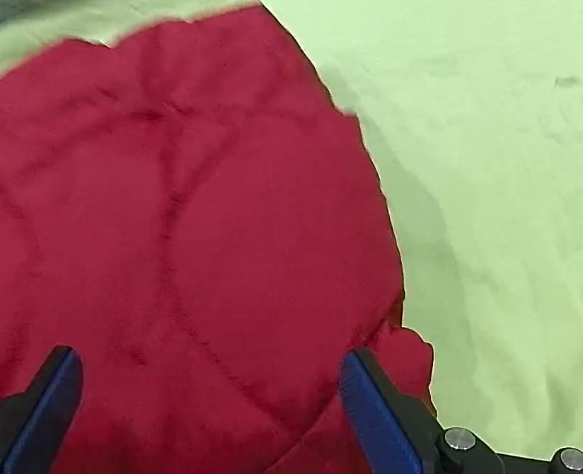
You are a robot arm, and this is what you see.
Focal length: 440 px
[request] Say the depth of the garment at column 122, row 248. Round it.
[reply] 0.16 meters.
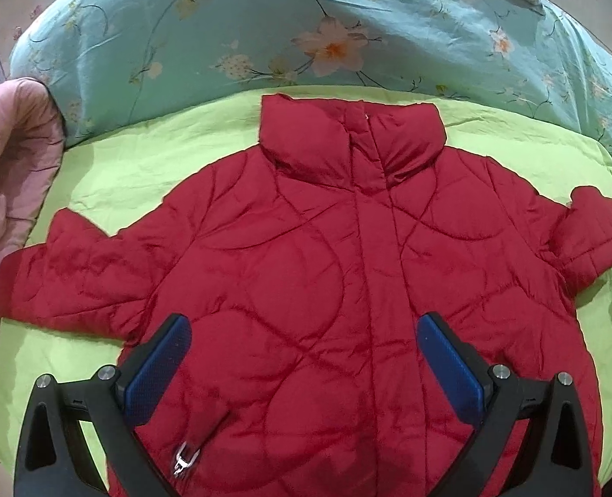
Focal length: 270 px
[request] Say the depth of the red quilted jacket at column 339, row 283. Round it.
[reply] 0.24 meters.
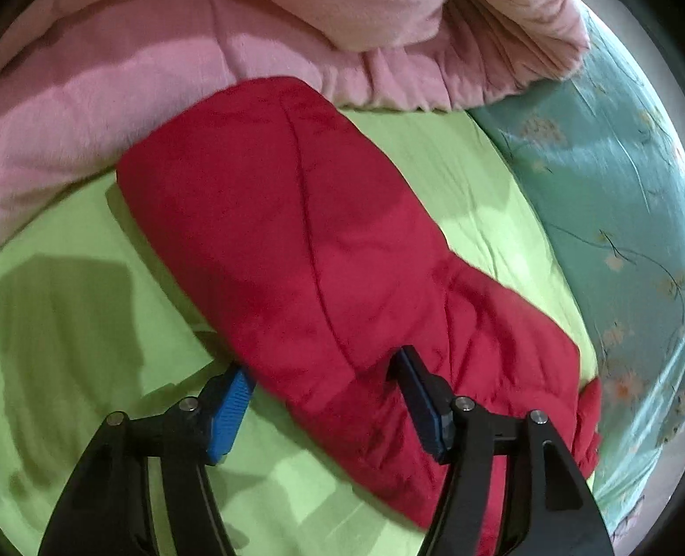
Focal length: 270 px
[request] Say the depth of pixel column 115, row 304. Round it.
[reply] 0.08 meters.
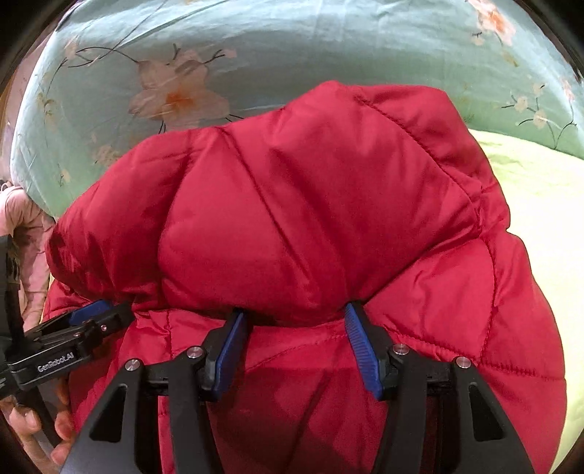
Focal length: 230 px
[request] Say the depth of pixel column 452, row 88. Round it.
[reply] 0.12 meters.
